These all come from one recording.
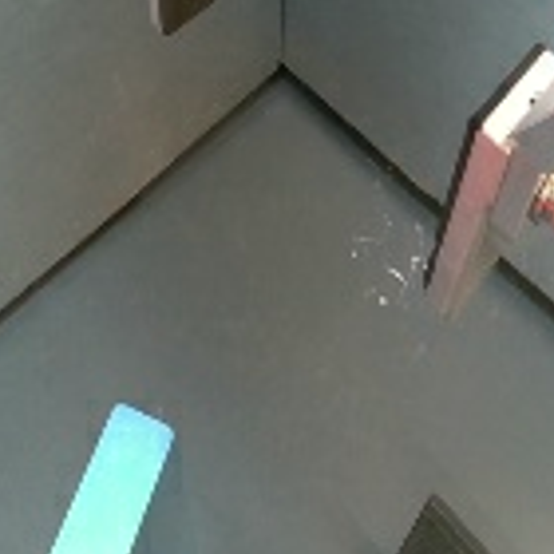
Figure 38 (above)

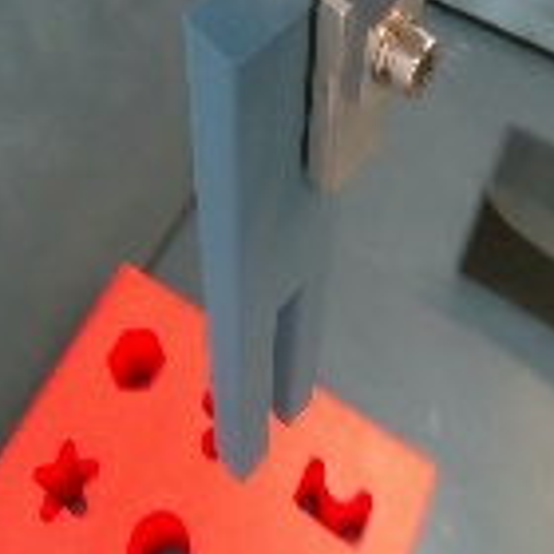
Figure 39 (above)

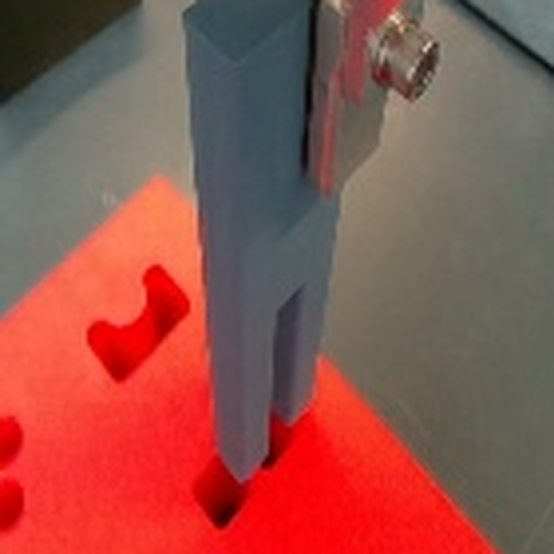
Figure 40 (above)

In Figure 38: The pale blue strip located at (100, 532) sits 5.2 inches from the camera.
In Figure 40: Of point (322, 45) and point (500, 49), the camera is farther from point (500, 49).
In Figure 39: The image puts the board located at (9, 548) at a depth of 13.8 inches.
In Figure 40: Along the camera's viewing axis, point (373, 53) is 4.7 inches out.
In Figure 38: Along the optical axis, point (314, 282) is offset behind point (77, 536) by 8.4 inches.
